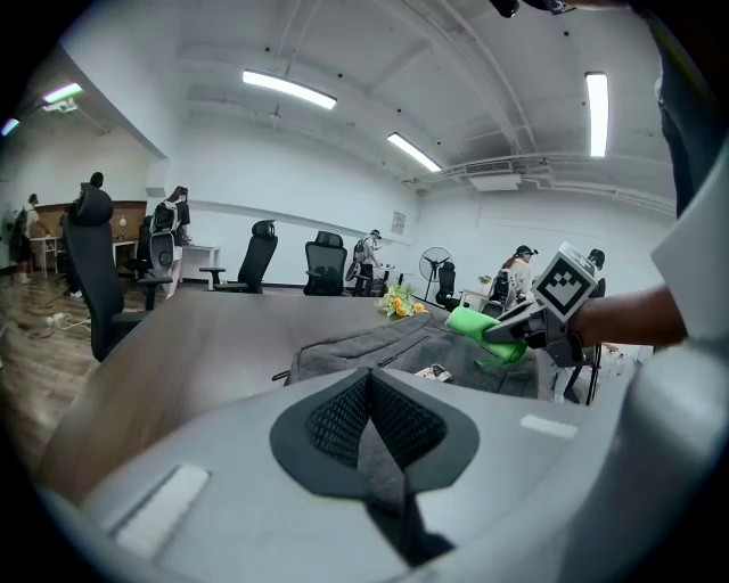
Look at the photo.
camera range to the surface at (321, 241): 1.9 metres
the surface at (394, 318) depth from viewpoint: 0.6 metres
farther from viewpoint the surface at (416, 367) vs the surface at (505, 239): the surface at (505, 239)
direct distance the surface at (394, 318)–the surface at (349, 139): 3.6 metres
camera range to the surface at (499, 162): 2.1 metres
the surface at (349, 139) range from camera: 2.7 metres
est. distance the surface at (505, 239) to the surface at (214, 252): 5.4 metres
